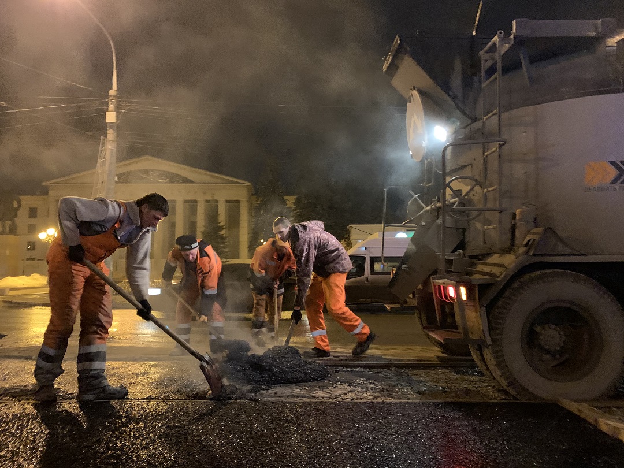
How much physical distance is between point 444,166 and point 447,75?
131 centimetres

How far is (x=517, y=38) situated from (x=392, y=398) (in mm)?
3226

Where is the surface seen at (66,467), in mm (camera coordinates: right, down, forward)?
(-1270, 1207, 2305)

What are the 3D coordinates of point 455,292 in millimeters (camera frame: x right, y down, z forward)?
(1171, 474, 3631)

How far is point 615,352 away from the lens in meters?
3.32

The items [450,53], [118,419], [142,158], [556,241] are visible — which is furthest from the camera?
[142,158]

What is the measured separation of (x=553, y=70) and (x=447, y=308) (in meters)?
2.45

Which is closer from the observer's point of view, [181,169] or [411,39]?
[411,39]

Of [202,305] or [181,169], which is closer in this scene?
[202,305]

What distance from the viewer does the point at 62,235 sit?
3209 mm

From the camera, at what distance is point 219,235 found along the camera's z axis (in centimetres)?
3278

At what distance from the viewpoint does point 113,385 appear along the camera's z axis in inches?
147

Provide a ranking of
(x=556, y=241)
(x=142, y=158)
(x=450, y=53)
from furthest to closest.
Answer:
(x=142, y=158), (x=450, y=53), (x=556, y=241)

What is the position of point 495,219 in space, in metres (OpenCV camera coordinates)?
(1.61, -0.12, 3.91)

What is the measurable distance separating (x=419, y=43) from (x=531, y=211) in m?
2.07

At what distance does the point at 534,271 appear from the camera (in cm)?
347

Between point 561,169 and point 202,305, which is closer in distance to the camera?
point 561,169

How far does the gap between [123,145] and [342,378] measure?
50.5ft

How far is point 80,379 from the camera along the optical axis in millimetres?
3373

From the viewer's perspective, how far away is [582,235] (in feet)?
11.6

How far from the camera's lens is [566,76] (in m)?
3.86

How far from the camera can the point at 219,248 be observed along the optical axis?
32500 mm

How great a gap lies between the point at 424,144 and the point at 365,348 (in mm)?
2371
